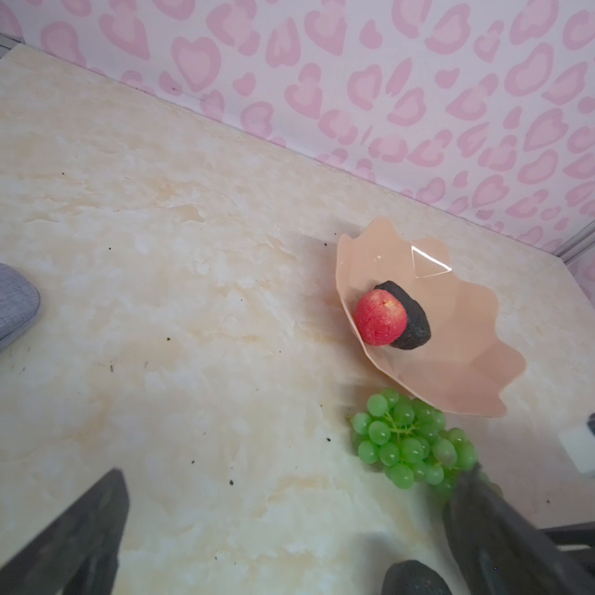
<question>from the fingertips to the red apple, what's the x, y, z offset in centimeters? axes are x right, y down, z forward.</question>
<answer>(9.5, -2.8, 26.1)</answer>
